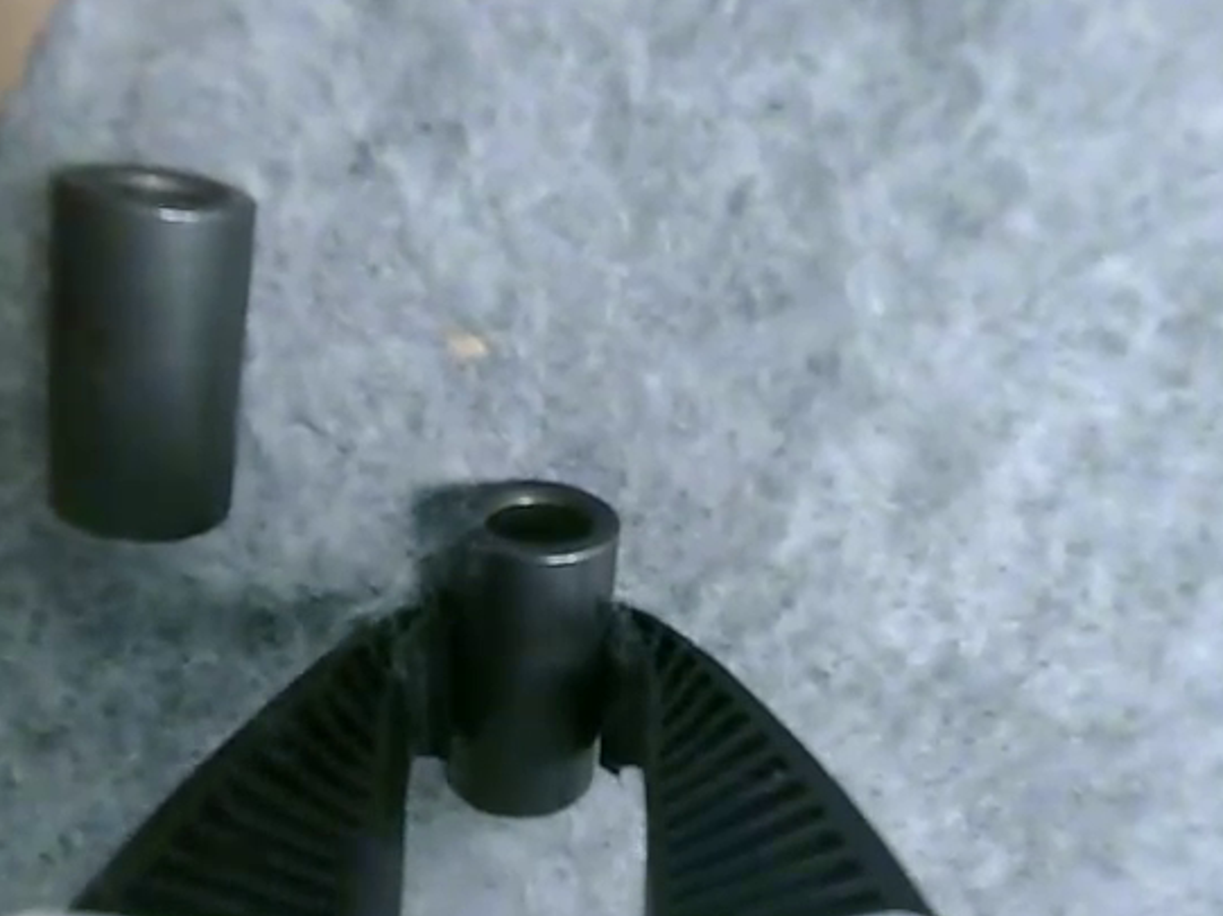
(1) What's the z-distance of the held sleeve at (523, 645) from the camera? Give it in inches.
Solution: ~4.5 inches
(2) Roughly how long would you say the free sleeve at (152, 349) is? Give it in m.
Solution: ~0.044 metres
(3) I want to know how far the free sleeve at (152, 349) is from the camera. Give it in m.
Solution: ~0.113 metres
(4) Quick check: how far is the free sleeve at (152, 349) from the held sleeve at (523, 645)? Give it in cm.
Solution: ~5.3 centimetres
